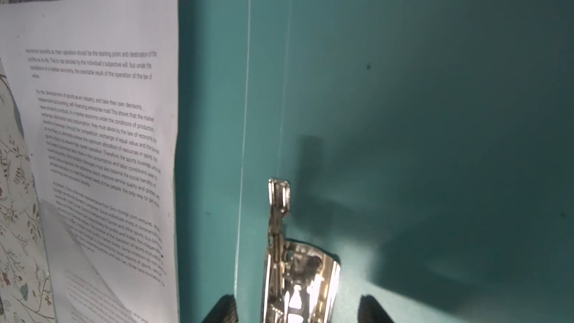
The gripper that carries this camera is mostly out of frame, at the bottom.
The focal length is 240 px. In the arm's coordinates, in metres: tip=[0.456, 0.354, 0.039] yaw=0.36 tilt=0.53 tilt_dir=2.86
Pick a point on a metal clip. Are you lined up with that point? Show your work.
Metal clip: pixel (301, 271)
Going straight down, the gripper lands at: (313, 280)
Offset right in the image: about -0.005 m
Offset up in the image: about 0.003 m
Image right, in the arm's axes = (cos(yaw), sin(yaw)) = (cos(0.36), sin(0.36)) = (0.936, 0.352)
Image up, in the arm's axes = (-sin(yaw), cos(yaw)) = (-0.352, 0.936)
Move = offset right * image right + offset up * image up = -0.005 * (0.936, 0.352) + 0.003 * (-0.352, 0.936) = (-0.006, 0.001) m
Target = tip + move = (0.456, 0.354) + (-0.006, 0.001) = (0.450, 0.355) m
Length of the move = sqrt((-0.006)^2 + 0.001^2) = 0.006 m
Lined up (within 0.02 m)? 0.006 < 0.02, so yes
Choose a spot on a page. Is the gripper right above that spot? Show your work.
Page: pixel (88, 53)
Going straight down, the gripper lands at: (313, 280)
Offset right in the image: about -0.160 m
Offset up in the image: about 0.112 m
Image right, in the arm's axes = (cos(yaw), sin(yaw)) = (cos(0.36), sin(0.36)) = (0.936, 0.352)
Image up, in the arm's axes = (-sin(yaw), cos(yaw)) = (-0.352, 0.936)
Move = offset right * image right + offset up * image up = -0.160 * (0.936, 0.352) + 0.112 * (-0.352, 0.936) = (-0.189, 0.049) m
Target = tip + move = (0.456, 0.354) + (-0.189, 0.049) = (0.267, 0.403) m
Length of the move = sqrt((-0.189)^2 + 0.049^2) = 0.195 m
Lined up (within 0.02 m)? 0.195 >= 0.02, so no
